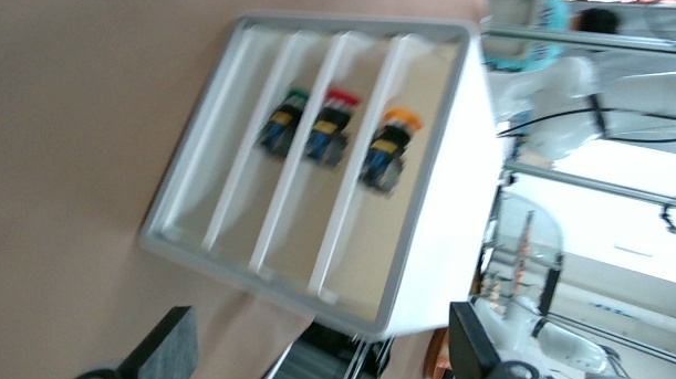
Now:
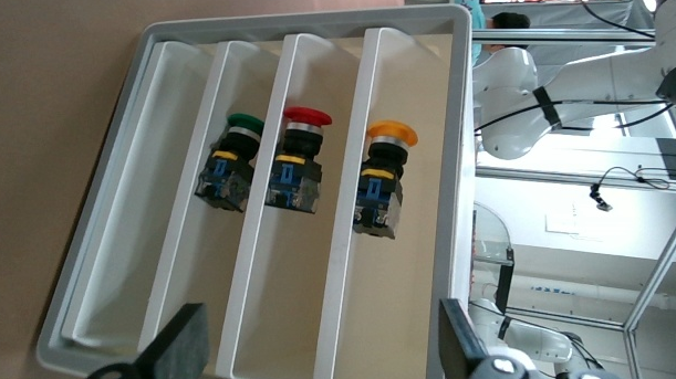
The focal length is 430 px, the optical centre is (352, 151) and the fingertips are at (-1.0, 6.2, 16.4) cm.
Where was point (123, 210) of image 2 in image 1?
[205, 150]
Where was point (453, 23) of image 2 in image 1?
[460, 38]
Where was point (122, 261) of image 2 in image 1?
[200, 186]
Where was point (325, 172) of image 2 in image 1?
[349, 142]
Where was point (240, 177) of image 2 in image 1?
[290, 136]
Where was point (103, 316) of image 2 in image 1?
[183, 221]
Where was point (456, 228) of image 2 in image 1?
[427, 194]
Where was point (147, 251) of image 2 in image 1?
[218, 182]
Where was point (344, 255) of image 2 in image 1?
[345, 201]
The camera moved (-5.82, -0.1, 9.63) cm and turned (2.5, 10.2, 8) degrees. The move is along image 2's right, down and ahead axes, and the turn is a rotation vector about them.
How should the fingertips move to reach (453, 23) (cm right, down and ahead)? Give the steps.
Same point in image 1: (460, 38)
Lens distortion: small
With the camera's turn undone = (460, 38) rotated by (-2.5, -10.2, -8) degrees = (366, 52)
Shift in x = 366 - 453 = -87 px
Pixels from centre = 366 - 352 = 14 px
Depth = (focal length * move right - pixels from centre * move ahead) / shift = (430 * (-5.82) - 14 * 9.63) / (-87) = (-2502.6 - 134.82) / (-87) = -2637.42 / (-87) = 30.3 cm
Right of the camera = (x - centre x) * depth / focal length = (453 - 352) * 30.3 / 430 = 7.1 cm
Down from the camera = (y - centre y) * depth / focal length = (23 - 151) * 30.3 / 430 = -9.0 cm
Offset = (right, down, depth) - fingertips = (7.1, -9.0, 30.3) - (-1.0, 6.2, 16.4) = (8.1, -15.2, 13.9) cm
Between the fingers? no
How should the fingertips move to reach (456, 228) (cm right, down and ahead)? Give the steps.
Same point in image 1: (427, 194)
Lens distortion: small
With the camera's turn undone = (427, 194) rotated by (-2.5, -10.2, -8) degrees = (357, 207)
Shift in x = 357 - 456 = -99 px
Pixels from centre = 357 - 352 = 5 px
Depth = (focal length * move right - pixels from centre * move ahead) / shift = (430 * (-5.82) - 5 * 9.63) / (-99) = (-2502.6 - 48.15) / (-99) = -2550.75 / (-99) = 25.8 cm
Right of the camera = (x - centre x) * depth / focal length = (456 - 352) * 25.8 / 430 = 6.2 cm
Down from the camera = (y - centre y) * depth / focal length = (228 - 151) * 25.8 / 430 = 4.6 cm
Offset = (right, down, depth) - fingertips = (6.2, 4.6, 25.8) - (-1.0, 6.2, 16.4) = (7.2, -1.6, 9.4) cm
Between the fingers? no
